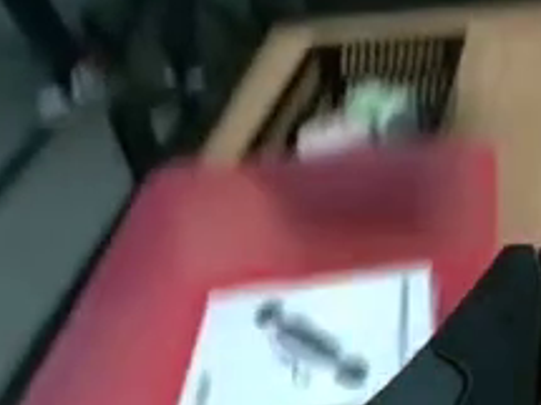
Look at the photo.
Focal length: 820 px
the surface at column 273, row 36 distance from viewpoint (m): 0.706
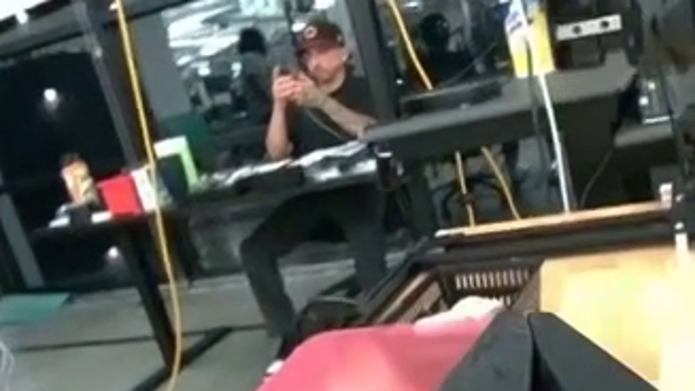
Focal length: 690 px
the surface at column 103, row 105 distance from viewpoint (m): 3.932
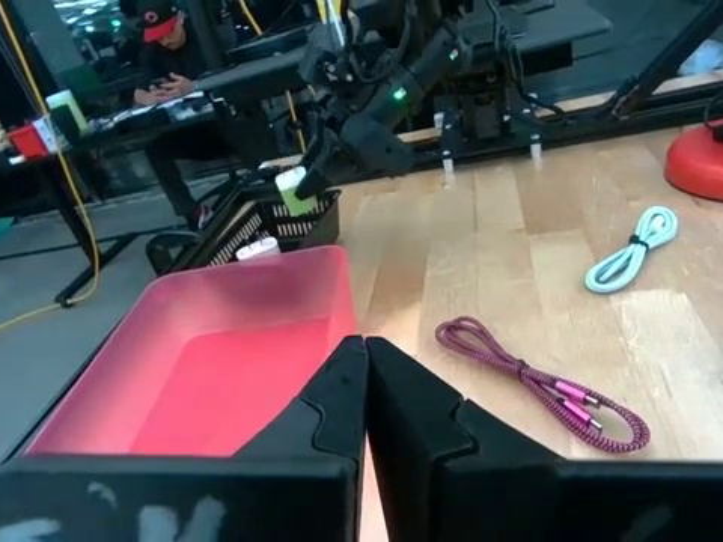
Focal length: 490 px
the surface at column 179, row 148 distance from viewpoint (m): 2.252
